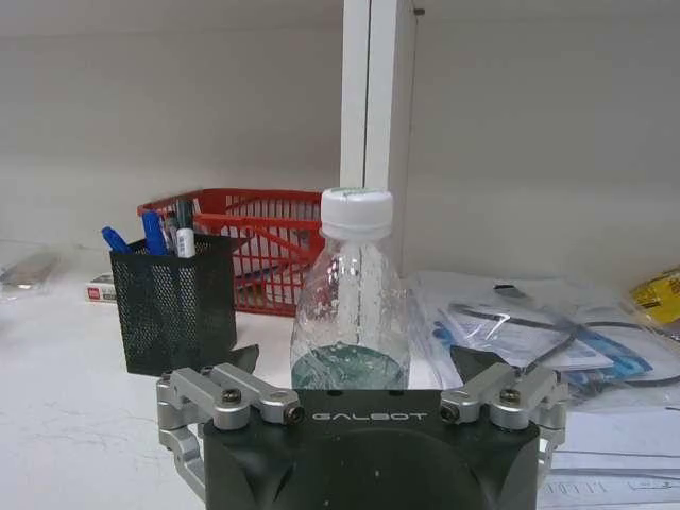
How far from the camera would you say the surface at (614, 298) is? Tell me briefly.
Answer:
46.3 centimeters.
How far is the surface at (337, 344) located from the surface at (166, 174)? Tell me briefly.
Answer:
It's about 55.0 centimeters.
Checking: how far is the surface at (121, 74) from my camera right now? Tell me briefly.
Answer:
59.9 centimeters from the camera.
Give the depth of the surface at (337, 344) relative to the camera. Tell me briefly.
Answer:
It's about 17.3 centimeters away.
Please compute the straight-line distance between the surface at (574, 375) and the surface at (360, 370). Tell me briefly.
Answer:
roughly 22.8 centimeters
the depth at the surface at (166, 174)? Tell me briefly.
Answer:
Estimated at 63.0 centimeters.
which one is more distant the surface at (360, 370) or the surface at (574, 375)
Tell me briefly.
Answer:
It's the surface at (574, 375).
